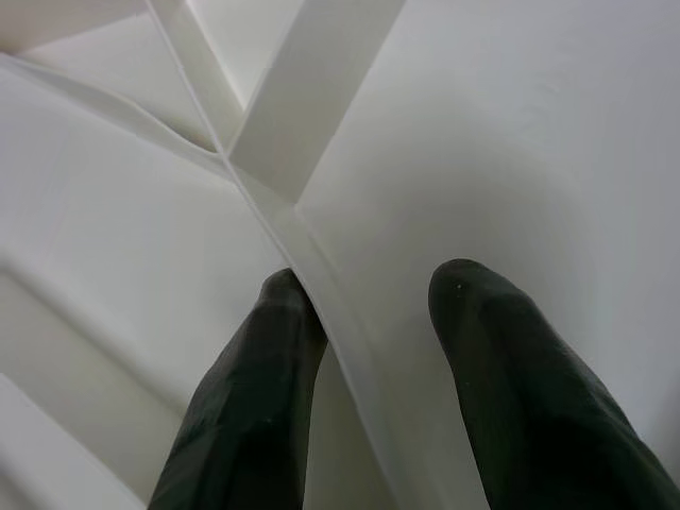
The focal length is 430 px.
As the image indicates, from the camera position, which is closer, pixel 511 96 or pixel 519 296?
pixel 519 296

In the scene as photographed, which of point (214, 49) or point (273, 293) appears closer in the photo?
point (273, 293)

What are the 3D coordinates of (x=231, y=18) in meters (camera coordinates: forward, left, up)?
(0.128, 0.034, 0.070)

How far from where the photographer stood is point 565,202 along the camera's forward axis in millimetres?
108

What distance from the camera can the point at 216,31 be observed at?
0.129 meters

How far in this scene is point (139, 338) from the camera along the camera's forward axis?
129mm

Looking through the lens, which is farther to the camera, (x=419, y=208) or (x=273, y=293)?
(x=419, y=208)

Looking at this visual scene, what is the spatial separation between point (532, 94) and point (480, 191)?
0.030 metres

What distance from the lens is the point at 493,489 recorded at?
68 millimetres

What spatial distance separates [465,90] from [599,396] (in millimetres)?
87

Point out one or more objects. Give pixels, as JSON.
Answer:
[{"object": "raised rib", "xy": [319, 265]}]

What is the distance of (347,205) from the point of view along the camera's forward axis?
4.78 inches

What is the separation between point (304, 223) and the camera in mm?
123

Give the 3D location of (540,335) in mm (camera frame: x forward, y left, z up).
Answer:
(66, -30, -12)

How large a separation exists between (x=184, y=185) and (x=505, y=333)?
3.89 inches

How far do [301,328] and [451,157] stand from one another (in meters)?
0.069

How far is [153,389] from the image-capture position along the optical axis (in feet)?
0.402

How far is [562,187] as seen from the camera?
109mm
